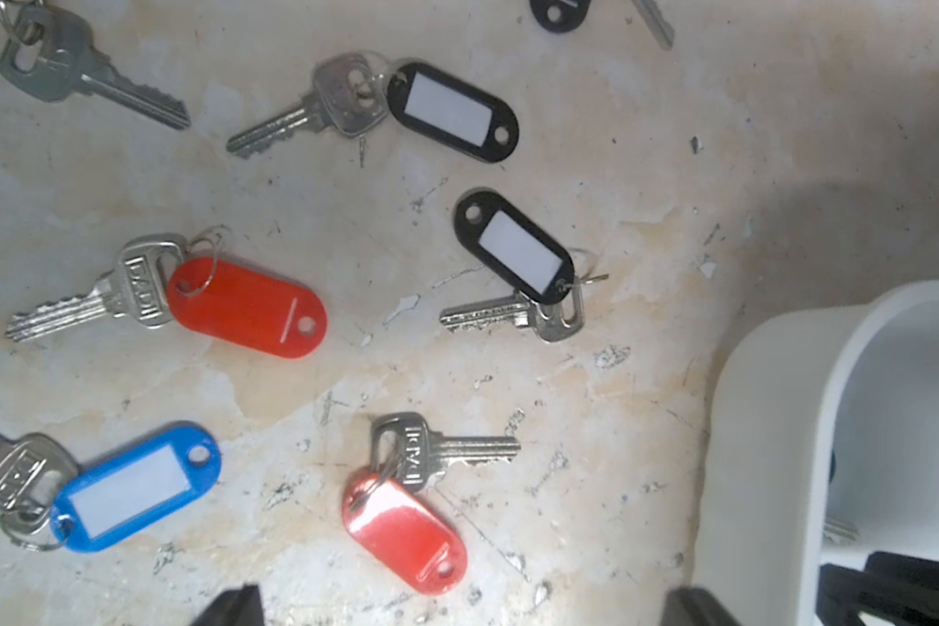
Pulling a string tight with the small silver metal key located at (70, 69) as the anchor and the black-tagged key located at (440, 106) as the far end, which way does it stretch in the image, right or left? right
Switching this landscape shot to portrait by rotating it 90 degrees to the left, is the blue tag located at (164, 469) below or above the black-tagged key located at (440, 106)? below
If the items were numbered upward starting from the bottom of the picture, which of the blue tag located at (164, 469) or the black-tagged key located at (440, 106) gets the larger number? the black-tagged key
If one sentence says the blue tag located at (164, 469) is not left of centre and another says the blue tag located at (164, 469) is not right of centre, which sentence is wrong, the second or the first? the first
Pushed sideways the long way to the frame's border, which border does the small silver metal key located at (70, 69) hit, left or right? right
